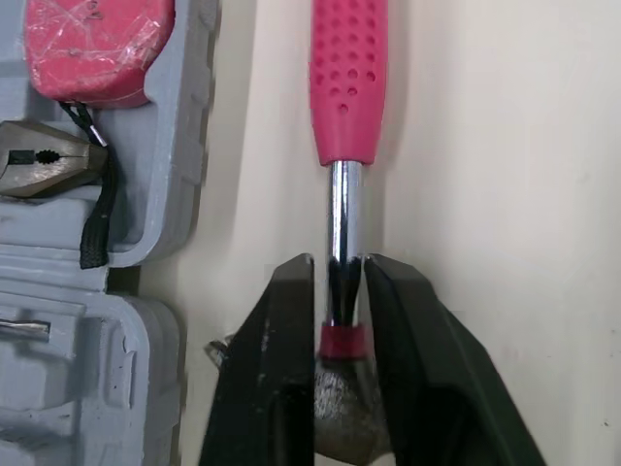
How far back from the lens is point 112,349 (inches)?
Point 112,349 lies at roughly 5.0 in from the camera.
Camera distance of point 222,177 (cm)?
From where the picture was taken, point 222,177 is about 12.3 cm away.
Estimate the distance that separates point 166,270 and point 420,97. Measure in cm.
Point 166,270 and point 420,97 sit about 9.7 cm from each other.
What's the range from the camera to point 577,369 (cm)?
Seen from the camera, point 577,369 lies at a depth of 9.4 cm.
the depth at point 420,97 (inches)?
The camera is separated from point 420,97 by 4.3 in.
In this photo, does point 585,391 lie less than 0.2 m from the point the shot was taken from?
Yes
